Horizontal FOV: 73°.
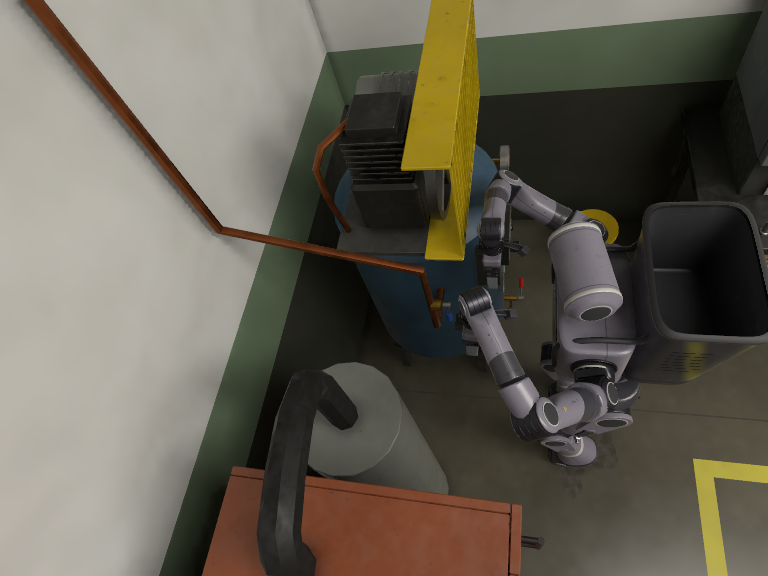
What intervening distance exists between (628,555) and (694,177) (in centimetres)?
155.2

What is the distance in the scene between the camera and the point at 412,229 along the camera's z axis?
156.9cm

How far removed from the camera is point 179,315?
1.340m

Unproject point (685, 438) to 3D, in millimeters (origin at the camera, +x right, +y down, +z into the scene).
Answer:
(1341, 669, 2286)

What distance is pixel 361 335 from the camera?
2875 mm

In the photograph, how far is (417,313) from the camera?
199.0 cm

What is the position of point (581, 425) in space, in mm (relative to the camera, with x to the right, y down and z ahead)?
(673, 469, 1753)

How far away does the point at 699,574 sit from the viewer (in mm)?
2034

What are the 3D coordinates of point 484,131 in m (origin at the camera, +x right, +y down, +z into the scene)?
(0.490, -0.764, 2.509)

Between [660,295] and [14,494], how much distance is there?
1.569 m

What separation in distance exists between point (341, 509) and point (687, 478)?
184.6cm

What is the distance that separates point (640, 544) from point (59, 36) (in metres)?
2.537

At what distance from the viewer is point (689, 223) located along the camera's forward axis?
133.3 centimetres

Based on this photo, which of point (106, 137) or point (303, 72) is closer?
point (106, 137)

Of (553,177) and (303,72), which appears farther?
(553,177)

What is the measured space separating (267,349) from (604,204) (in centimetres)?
203.1

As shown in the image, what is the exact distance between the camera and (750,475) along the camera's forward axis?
216.4cm

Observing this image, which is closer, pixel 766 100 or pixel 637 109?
pixel 766 100

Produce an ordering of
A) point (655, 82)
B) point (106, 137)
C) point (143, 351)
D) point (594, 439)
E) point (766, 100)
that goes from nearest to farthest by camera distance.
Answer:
1. point (106, 137)
2. point (143, 351)
3. point (766, 100)
4. point (655, 82)
5. point (594, 439)

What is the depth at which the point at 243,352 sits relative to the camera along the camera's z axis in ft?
5.430

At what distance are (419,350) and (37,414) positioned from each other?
1.593 m

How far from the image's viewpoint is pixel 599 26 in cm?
196.8

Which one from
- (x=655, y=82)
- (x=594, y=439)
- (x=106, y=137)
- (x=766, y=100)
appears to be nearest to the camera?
(x=106, y=137)
